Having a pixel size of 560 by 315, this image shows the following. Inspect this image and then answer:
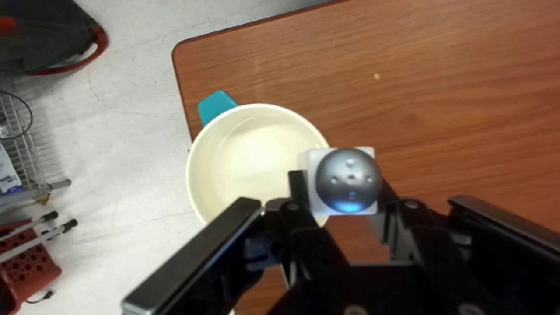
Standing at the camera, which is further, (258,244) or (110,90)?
(110,90)

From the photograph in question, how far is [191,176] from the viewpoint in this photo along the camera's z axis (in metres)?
0.27

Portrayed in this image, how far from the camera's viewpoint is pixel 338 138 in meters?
0.31

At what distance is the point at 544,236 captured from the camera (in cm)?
9.6

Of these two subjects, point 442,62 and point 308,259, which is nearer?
point 308,259

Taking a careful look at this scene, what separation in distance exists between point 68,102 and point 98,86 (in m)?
0.12

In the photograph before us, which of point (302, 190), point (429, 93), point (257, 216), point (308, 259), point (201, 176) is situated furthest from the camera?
point (429, 93)

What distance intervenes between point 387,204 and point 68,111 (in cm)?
123.8

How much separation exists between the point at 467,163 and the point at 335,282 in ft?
0.90

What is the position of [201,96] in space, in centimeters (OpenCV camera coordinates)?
(-8.1, -6.4, 32.6)

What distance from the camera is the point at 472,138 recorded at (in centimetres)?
29.6

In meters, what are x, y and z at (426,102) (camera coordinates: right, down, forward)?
(0.135, -0.052, 0.298)

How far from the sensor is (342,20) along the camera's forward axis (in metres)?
0.30

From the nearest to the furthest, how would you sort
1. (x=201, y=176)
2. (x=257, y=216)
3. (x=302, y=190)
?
(x=257, y=216), (x=302, y=190), (x=201, y=176)

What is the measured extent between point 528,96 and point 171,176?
38.62 inches

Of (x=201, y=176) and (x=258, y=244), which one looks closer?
(x=258, y=244)

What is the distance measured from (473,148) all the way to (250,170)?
0.675 feet

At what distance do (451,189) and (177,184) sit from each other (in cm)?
91.6

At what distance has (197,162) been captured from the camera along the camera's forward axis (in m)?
0.26

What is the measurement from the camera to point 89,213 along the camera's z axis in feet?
3.68

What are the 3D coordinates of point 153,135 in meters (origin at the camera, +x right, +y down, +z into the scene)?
(-0.420, -0.077, 1.056)

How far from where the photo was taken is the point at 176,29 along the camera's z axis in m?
1.00

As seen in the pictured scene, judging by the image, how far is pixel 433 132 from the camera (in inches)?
11.82
